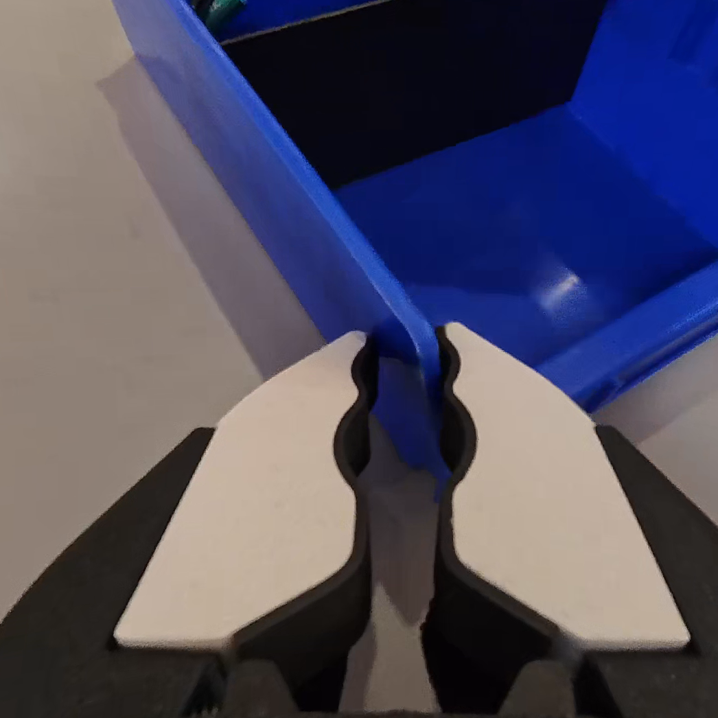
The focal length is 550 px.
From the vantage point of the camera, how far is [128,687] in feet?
0.195

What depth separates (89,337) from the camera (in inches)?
8.54

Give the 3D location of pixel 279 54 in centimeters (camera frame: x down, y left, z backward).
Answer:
(-10.1, 2.5, -19.3)

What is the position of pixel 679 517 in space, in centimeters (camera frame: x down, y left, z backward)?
(2.3, -4.5, -7.3)

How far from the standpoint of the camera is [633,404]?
0.208 meters

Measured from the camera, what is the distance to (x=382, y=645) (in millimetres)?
165

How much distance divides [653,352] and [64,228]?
231 mm

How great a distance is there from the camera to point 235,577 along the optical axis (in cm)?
7.0

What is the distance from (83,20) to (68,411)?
0.233 m

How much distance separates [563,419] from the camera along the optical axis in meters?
0.093

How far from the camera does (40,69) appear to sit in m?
0.294

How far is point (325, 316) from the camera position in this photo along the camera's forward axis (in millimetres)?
186

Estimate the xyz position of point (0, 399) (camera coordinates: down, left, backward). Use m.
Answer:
(0.015, 0.122, -0.203)

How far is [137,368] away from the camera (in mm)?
211
